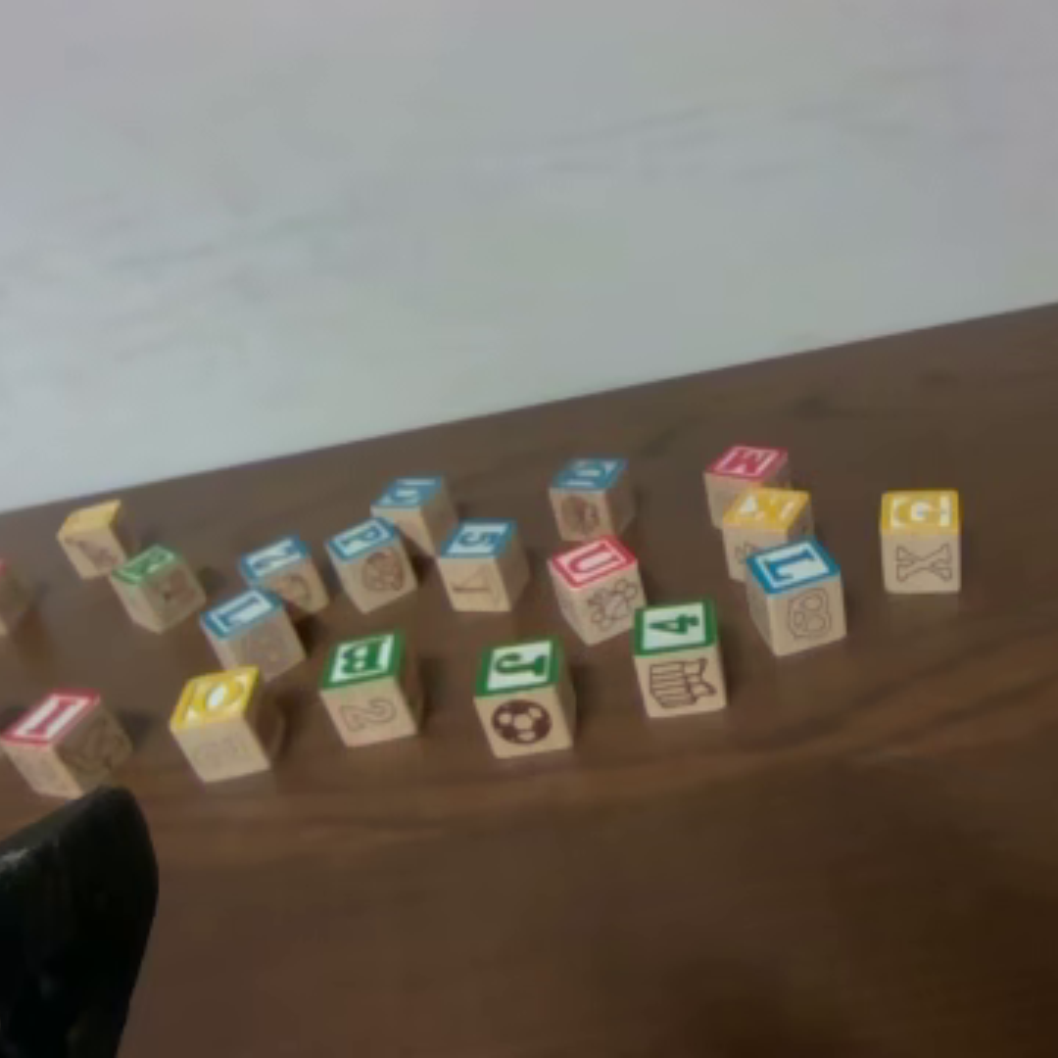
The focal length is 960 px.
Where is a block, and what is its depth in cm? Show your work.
Location: (371, 674)
Edge pixels: (359, 638), (382, 741)
Apparent size = √((382 − 359)² + (741 − 638)²) = 106 px
Physical size ≈ 4.1 cm
Distance = focal length × physical size / apparent size = 960 × 4.1 / 106 = 37.1 cm
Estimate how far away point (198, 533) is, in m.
0.565
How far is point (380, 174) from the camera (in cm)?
55.2
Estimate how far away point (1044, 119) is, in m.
0.549
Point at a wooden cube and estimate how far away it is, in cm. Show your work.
Location: (521, 695)
Edge pixels: (514, 643), (532, 754)
Apparent size = √((532 − 514)² + (754 − 643)²) = 112 px
Physical size ≈ 4.1 cm
Distance = focal length × physical size / apparent size = 960 × 4.1 / 112 = 35.1 cm
